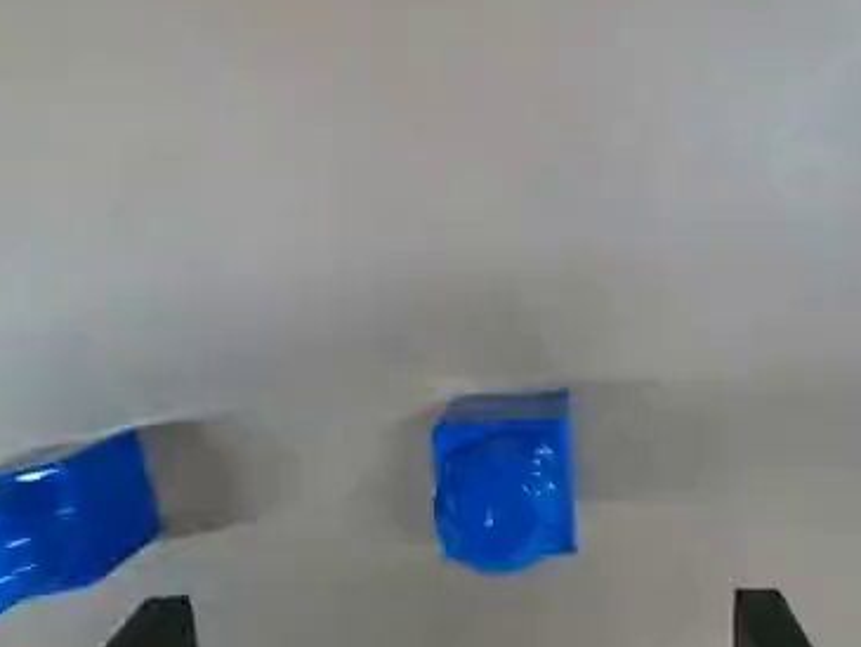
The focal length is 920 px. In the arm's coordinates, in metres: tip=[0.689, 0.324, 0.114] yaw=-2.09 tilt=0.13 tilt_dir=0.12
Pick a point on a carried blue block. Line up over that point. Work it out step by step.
Carried blue block: pixel (503, 504)
Going straight down, the gripper lands at: (510, 500)
Error right in the picture ~ -0.002 m
Error up in the picture ~ -0.001 m
Picture right, in the arm's axes = (cos(yaw), sin(yaw)) = (cos(-2.09), sin(-2.09)) = (-0.496, -0.868)
Picture up, in the arm's axes = (-sin(yaw), cos(yaw)) = (0.868, -0.496)
Move = error right * picture right + error up * picture up = -0.002 * (-0.496, -0.868) + (-0.001) * (0.868, -0.496) = (0.000, 0.002) m
Goal = tip + move = (0.689, 0.324) + (0.000, 0.002) = (0.689, 0.326) m
Length of the move = sqrt(0.000**2 + 0.002**2) = 0.002 m
Lined up before the move (within 0.02 m)? 0.002 < 0.02, so yes
